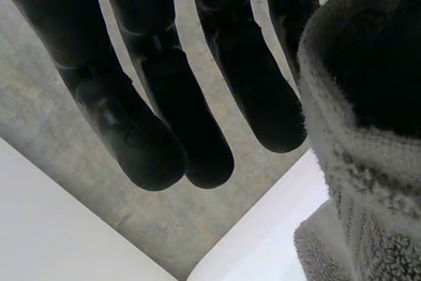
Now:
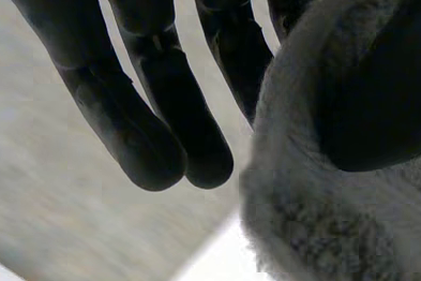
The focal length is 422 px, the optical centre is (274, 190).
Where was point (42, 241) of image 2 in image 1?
[115, 182]
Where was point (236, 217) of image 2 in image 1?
[298, 166]
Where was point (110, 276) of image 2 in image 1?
[176, 219]
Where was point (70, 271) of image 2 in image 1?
[139, 213]
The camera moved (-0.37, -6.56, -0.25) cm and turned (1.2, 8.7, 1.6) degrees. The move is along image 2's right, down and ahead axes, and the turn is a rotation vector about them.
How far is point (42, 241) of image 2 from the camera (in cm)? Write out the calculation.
Same point in image 1: (115, 182)
Lens distortion: small
With the camera's turn undone = (115, 182) rotated by (-1.2, -8.7, -1.6) degrees = (37, 196)
Parallax in y = 196 − 241 = -45 px
Pixels from centre = 196 − 190 = 6 px
Depth = (focal length × move down − pixels from centre × move ahead) ÷ parallax = (422 × (-6.56) − 6 × (-0.25)) ÷ (-45) = (-2768.32 − (-1.5)) ÷ (-45) = -2766.82 ÷ (-45) = 61.5 cm
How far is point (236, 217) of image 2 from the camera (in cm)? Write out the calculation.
Same point in image 1: (298, 166)
Lens distortion: small
With the camera's turn undone = (298, 166) rotated by (-1.2, -8.7, -1.6) degrees = (233, 175)
Parallax in y = 175 − 217 = -42 px
Pixels from centre = 175 − 190 = -15 px
Depth = (focal length × move down − pixels from centre × move ahead) ÷ parallax = (422 × (-6.56) − (-15) × (-0.25)) ÷ (-42) = (-2768.32 − 3.75) ÷ (-42) = -2772.07 ÷ (-42) = 66.0 cm
